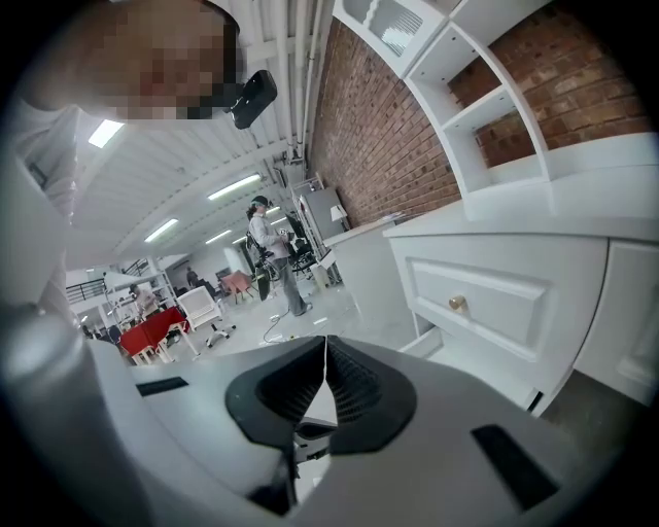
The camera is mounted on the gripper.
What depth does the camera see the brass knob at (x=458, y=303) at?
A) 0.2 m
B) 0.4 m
A
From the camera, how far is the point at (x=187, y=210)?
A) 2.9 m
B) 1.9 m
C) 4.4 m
A
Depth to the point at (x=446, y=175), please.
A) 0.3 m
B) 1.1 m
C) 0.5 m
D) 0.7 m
D
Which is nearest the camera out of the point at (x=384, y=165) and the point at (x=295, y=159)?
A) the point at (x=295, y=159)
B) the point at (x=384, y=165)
B
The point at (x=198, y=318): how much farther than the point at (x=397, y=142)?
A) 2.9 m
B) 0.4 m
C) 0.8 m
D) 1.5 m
C
